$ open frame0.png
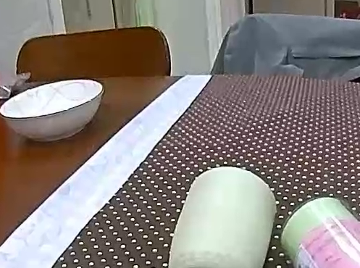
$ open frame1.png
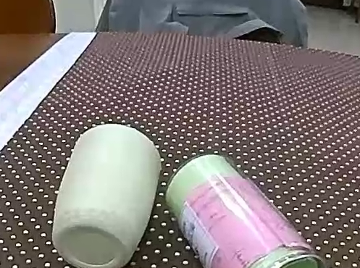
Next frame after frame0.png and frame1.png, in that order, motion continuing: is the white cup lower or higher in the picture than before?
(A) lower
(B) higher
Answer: (B)
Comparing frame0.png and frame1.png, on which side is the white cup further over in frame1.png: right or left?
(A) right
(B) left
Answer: (B)
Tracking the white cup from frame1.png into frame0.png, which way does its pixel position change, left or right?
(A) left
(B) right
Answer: (B)
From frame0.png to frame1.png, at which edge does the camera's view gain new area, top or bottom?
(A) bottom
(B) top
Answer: (A)
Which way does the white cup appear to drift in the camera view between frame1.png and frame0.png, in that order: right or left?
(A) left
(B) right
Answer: (B)
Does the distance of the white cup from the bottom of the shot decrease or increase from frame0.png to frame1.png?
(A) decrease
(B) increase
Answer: (B)
